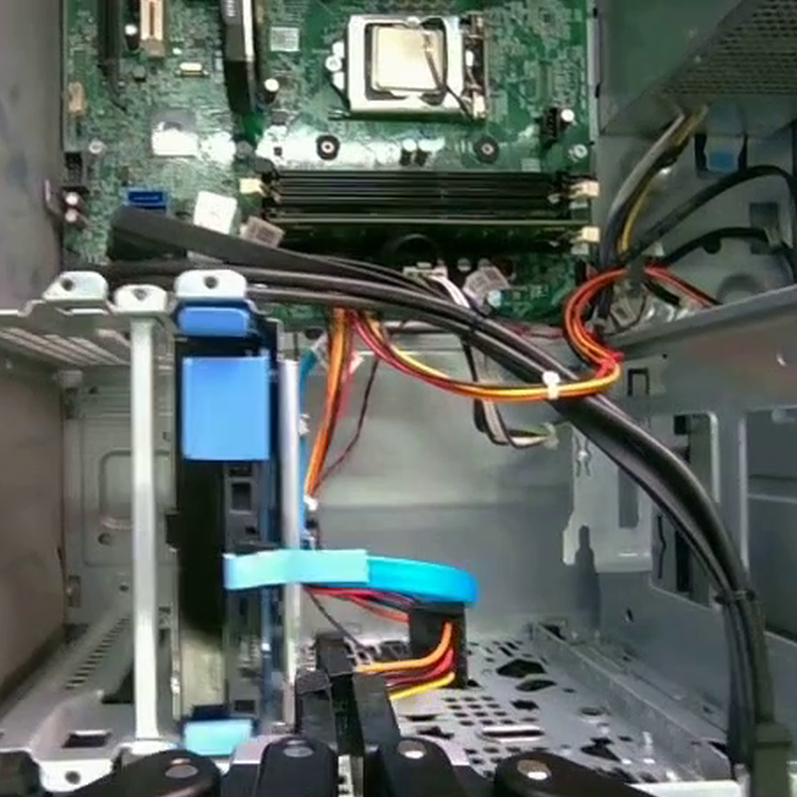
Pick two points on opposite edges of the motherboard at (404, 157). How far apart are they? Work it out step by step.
Actual size ~ 23.9 cm
Edge pixels: (66, 157), (589, 157)
Size in pixels = 589 - 66 = 523 px
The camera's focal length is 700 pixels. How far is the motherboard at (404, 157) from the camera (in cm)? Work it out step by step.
Depth = focal length * actual size / size in pixels = 700 * 23.9 / 523 = 32.0 cm
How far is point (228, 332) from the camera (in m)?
0.174
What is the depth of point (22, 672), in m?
0.243
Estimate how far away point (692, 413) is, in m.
0.252
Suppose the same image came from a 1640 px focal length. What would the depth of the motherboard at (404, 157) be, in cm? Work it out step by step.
Depth = focal length * actual size / size in pixels = 1640 * 23.9 / 523 = 74.9 cm
